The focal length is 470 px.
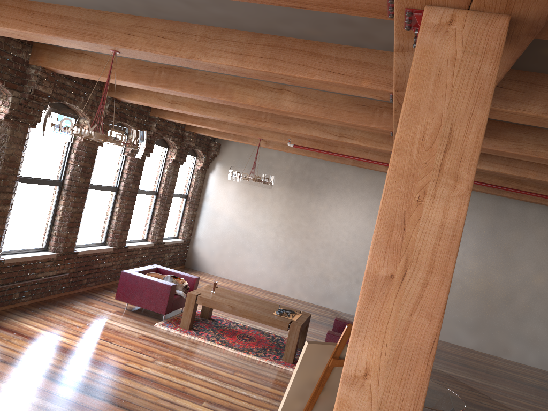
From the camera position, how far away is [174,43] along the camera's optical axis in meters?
3.58

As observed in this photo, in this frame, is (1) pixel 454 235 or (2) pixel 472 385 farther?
(2) pixel 472 385

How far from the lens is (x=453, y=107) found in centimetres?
167

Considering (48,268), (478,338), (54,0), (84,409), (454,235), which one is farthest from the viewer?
(478,338)

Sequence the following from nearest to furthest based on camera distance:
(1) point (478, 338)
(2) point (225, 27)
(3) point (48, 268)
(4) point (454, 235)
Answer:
(4) point (454, 235), (2) point (225, 27), (3) point (48, 268), (1) point (478, 338)

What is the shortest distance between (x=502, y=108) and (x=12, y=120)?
209 inches

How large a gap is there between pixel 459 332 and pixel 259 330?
4785 millimetres

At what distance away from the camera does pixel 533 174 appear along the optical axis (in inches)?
220

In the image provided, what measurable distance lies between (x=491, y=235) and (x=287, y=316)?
5401 mm

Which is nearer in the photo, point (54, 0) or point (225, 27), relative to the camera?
point (225, 27)

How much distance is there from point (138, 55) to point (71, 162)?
3743 mm

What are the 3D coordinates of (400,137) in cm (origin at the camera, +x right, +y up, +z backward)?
(45, 17, -170)

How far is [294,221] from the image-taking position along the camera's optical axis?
11.0m

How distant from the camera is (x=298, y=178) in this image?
11054mm

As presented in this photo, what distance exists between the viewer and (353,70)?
324cm

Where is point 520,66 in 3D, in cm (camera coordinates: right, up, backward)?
(152, 72, -293)

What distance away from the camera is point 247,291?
10.5 m

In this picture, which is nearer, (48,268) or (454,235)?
(454,235)

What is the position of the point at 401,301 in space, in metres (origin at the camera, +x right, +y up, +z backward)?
(0.45, -0.41, -1.66)

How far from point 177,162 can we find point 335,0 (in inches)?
331

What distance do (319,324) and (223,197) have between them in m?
3.96

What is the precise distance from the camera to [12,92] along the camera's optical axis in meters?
5.53

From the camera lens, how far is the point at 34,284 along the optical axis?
21.8 ft
